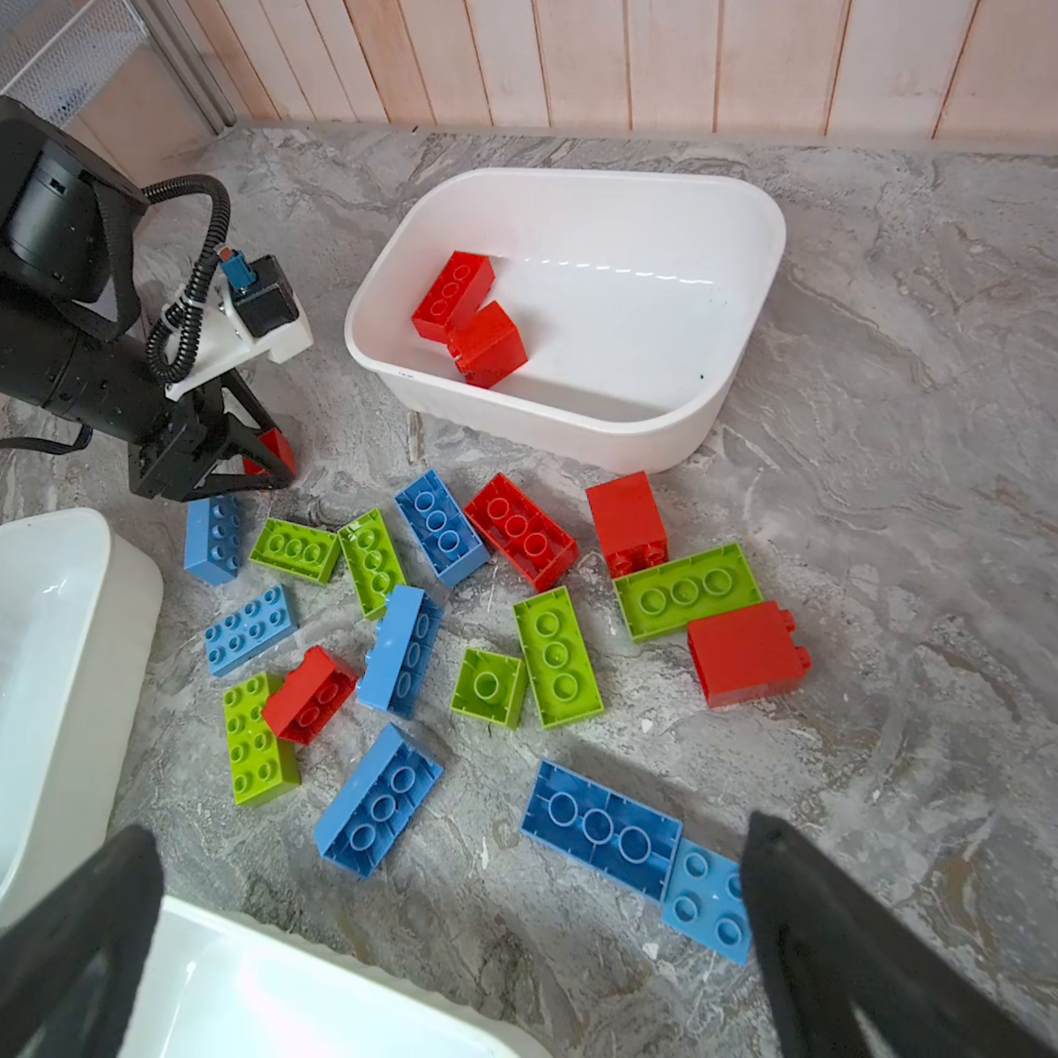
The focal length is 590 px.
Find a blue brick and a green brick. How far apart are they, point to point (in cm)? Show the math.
Blue brick: at (385, 791), depth ≈ 29.7 cm
Green brick: at (555, 655), depth ≈ 31.0 cm
Gap across the image ≈ 10.7 cm
Depth gap = 31.0 − 29.7 = 1.3 cm
Straight-line distance = √(gap across the image² + depth gap²) = √(10.7² + 1.3²) = 10.8 cm
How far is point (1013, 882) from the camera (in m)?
0.222
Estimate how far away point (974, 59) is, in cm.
35.3
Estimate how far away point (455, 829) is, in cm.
30.0
